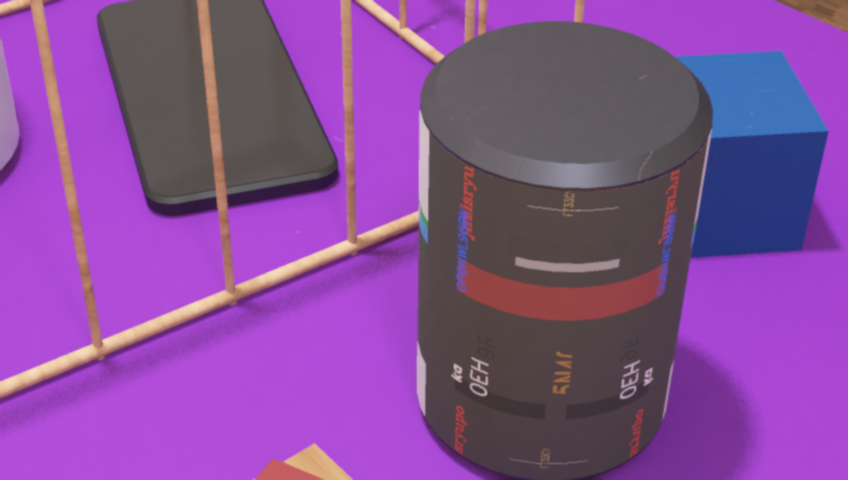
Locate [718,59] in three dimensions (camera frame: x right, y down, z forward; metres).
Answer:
(0.100, -0.061, 0.488)

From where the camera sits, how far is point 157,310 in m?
0.459

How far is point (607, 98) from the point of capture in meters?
0.357

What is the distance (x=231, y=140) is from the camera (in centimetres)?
51.9

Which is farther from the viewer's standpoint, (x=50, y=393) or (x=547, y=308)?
(x=50, y=393)

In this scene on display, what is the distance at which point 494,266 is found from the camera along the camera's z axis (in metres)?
0.356

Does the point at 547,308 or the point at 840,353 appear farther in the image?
the point at 840,353

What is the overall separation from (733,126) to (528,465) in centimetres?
13.5

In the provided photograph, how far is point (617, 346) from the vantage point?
14.58 inches

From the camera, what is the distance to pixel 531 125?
34.8cm

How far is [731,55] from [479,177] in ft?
0.593

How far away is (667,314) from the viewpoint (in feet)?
1.239

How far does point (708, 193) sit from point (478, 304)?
130mm

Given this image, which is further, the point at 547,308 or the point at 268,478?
the point at 547,308

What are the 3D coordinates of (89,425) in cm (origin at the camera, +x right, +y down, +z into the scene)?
(-9.8, 5.4, 41.9)

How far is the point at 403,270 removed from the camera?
0.476 m

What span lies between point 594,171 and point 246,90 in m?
0.239

